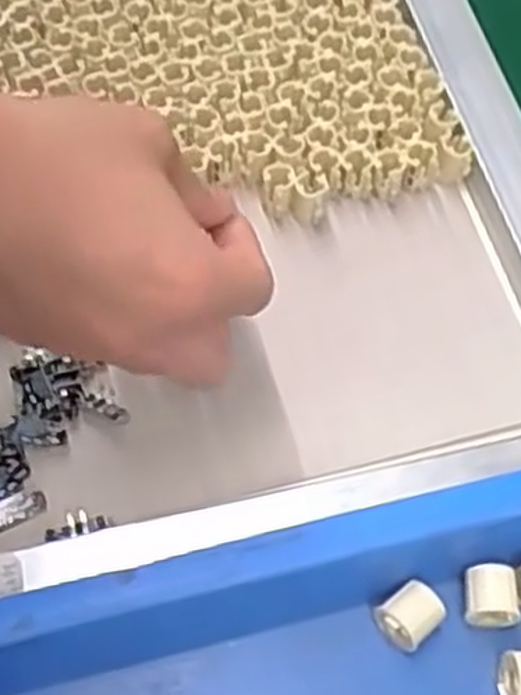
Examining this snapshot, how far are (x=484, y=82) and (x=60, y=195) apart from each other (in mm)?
255

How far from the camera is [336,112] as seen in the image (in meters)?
0.462

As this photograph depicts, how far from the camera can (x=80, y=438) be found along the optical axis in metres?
0.396

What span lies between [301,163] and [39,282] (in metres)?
0.186

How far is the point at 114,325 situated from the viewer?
313 mm

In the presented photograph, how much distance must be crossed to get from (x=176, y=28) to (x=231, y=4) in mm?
31

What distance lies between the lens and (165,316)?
12.33 inches

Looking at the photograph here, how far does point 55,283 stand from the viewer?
293 millimetres

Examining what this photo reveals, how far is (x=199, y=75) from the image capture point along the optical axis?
46.7cm

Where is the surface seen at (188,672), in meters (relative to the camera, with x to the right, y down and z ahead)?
(-0.026, 0.119, 0.349)

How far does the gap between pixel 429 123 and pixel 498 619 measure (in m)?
0.225

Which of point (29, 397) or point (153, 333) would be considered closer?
point (153, 333)

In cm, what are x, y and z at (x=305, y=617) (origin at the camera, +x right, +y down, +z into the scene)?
(1.7, 10.2, 36.2)

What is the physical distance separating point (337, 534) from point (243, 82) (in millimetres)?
227

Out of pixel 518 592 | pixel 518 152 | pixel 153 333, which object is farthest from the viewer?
pixel 518 152

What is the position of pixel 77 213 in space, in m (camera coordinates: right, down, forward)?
(-0.054, -0.039, 0.290)

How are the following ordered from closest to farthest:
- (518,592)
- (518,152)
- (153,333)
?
(153,333)
(518,592)
(518,152)

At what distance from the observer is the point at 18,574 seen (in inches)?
13.77

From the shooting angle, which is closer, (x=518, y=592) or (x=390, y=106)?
(x=518, y=592)

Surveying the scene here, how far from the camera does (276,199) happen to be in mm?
446

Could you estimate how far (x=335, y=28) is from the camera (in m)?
0.486

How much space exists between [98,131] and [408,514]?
0.170 metres
